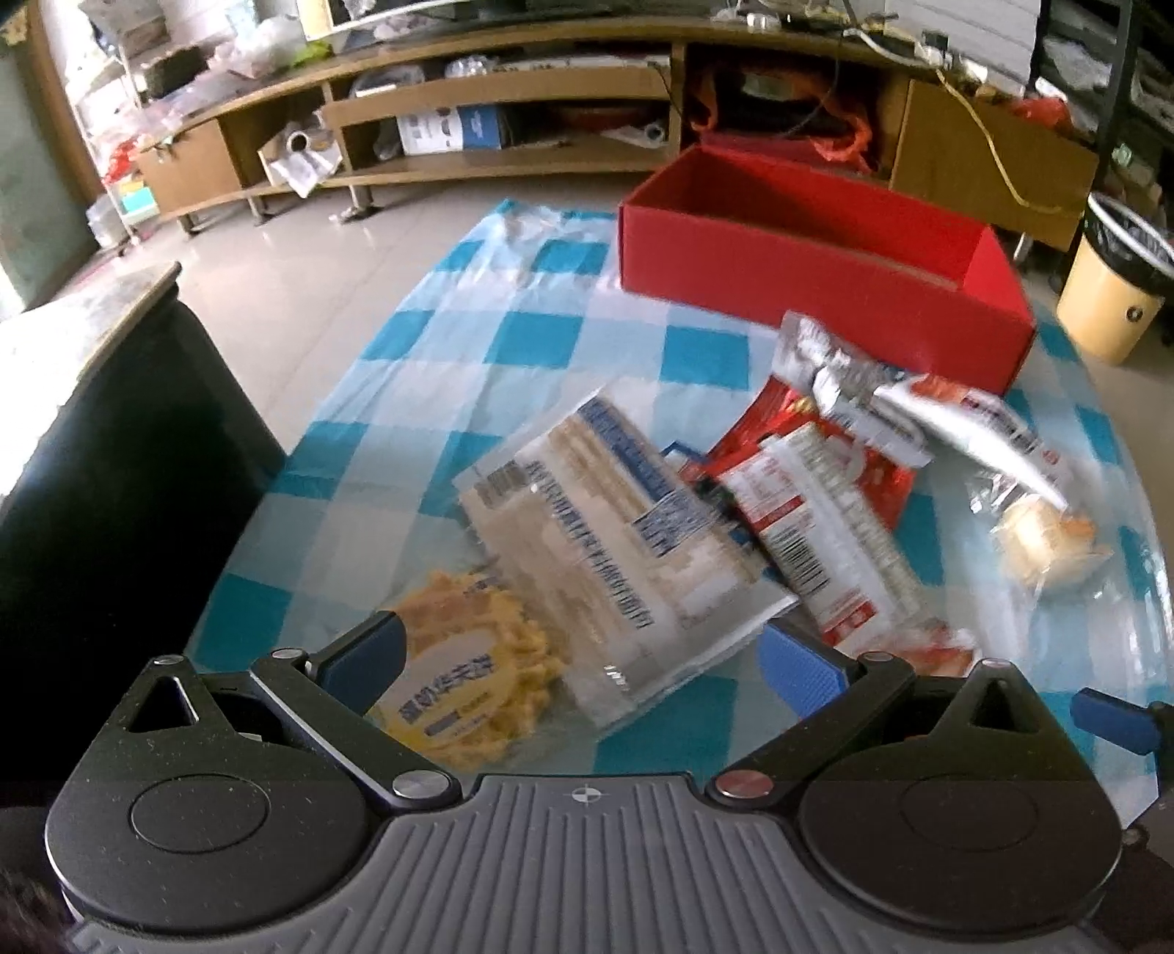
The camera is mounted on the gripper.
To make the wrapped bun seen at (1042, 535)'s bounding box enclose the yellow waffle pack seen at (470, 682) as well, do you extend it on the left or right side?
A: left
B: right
A

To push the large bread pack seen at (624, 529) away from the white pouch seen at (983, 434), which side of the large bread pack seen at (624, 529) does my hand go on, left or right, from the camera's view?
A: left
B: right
B

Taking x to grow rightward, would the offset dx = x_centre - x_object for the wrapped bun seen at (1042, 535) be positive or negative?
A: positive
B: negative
B

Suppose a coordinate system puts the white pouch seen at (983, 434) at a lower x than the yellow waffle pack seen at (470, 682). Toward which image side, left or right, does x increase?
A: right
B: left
B

